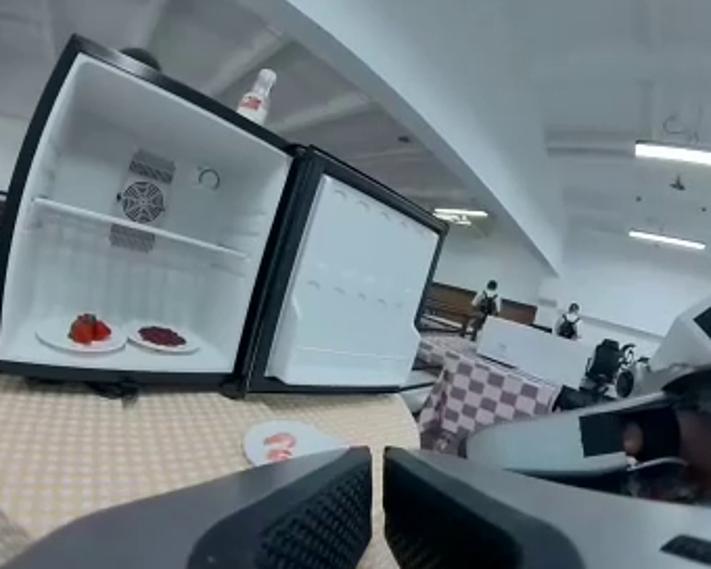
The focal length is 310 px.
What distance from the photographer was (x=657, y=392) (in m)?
0.111

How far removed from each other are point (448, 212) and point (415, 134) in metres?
3.420

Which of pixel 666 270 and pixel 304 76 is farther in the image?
pixel 666 270

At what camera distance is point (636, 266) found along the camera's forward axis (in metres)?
4.412

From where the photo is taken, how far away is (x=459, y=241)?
5652 mm

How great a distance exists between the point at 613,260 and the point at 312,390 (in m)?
6.273

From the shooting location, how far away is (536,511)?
5.9 cm

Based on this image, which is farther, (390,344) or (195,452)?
(390,344)

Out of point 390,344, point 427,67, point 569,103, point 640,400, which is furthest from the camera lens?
point 569,103

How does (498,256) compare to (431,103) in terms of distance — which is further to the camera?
(498,256)

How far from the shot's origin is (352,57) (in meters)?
1.503

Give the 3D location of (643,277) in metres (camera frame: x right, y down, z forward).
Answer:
(4.996, -0.149, 4.319)

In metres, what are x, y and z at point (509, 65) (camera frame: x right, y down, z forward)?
(1.505, -2.196, 2.590)

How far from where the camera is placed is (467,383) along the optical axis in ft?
5.240

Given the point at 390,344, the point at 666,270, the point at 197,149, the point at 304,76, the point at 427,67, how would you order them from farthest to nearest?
the point at 666,270 > the point at 304,76 > the point at 427,67 > the point at 390,344 > the point at 197,149

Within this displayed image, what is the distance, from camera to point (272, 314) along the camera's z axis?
0.549 metres

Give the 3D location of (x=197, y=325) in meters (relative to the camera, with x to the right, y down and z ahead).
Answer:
(-0.359, 0.092, 0.678)

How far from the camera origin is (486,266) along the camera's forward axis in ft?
18.056

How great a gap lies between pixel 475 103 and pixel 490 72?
1.547ft

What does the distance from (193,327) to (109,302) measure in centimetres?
18.9

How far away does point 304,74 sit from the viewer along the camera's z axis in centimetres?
337.9

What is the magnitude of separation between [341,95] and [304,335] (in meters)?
3.915

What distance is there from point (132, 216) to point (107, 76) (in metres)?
0.285
